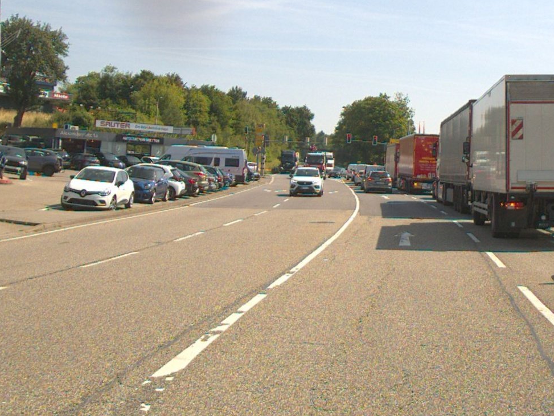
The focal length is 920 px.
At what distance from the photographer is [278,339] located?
8.57 m

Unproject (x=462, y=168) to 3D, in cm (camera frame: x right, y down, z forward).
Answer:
(720, -145, 3538)

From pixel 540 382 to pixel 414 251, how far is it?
37.5ft

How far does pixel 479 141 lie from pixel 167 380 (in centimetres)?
2094

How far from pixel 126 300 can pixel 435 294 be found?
3.90m

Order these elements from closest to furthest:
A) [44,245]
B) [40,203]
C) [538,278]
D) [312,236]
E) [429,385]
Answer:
[429,385] → [538,278] → [44,245] → [312,236] → [40,203]

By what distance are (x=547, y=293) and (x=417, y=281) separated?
77.7 inches

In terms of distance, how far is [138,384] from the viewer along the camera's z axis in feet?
22.4

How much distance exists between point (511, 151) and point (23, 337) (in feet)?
45.3

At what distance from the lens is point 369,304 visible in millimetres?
10896

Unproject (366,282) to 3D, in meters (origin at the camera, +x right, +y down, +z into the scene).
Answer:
(1.28, 1.01, 13.14)

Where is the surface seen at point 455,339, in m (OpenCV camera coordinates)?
(1.70, 1.18, 8.67)

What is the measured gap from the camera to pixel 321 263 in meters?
15.8

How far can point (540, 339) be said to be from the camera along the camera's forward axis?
28.3 ft

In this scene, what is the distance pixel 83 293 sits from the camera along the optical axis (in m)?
11.8

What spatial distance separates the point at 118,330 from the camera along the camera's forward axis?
29.8ft

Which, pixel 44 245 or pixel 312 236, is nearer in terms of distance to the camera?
pixel 44 245

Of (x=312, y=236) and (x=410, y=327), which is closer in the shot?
(x=410, y=327)

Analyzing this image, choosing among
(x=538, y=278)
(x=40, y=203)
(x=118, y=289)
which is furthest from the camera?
(x=40, y=203)

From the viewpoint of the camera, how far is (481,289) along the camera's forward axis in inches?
486

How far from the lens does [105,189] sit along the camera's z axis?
104 ft

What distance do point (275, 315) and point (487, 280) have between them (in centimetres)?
466

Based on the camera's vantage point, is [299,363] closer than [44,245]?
Yes
